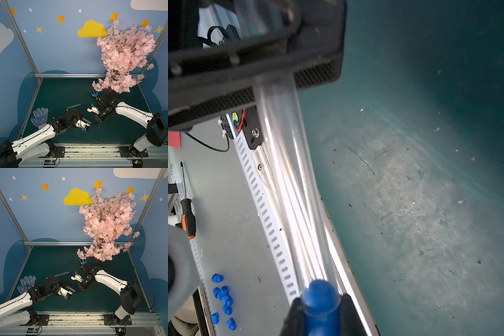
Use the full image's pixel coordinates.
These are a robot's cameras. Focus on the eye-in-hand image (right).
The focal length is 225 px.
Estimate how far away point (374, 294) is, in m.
0.232
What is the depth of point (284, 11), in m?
0.066
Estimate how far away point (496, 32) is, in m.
0.149
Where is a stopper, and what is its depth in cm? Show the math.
Location: (320, 301)
Endpoints: (305, 319), (339, 315)
Size in pixels = √((339 − 305)² + (319 − 315)²) = 34 px
True size ≈ 1.2 cm
Distance from the camera = focal length × true size / size in pixels = 225 × 1.2 / 34 = 7.9 cm
